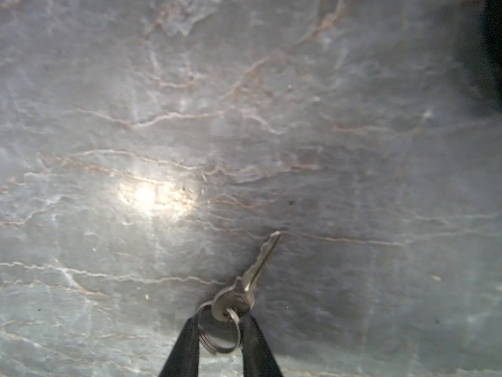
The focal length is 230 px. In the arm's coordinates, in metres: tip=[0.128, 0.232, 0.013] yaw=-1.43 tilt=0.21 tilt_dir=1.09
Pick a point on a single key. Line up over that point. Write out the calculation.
Single key: at (248, 281)
Going straight down, the gripper lands at: (219, 323)
Gap right in the picture ≈ 0.010 m
Gap up in the picture ≈ 0.022 m
Picture right, in the arm's axes = (cos(yaw), sin(yaw)) = (cos(-1.43), sin(-1.43)) = (0.140, -0.990)
Picture up, in the arm's axes = (-sin(yaw), cos(yaw)) = (0.990, 0.140)
Move = gap right × picture right + gap up × picture up = 0.010 × (0.140, -0.990) + 0.022 × (0.990, 0.140) = (0.023, -0.007) m
Goal = tip + move = (0.128, 0.232) + (0.023, -0.007) = (0.151, 0.225) m
Length of the move = √(0.023² + (-0.007)²) = 0.024 m
Lined up before moving (within 0.02 m)? 0.024 ≥ 0.02, so no
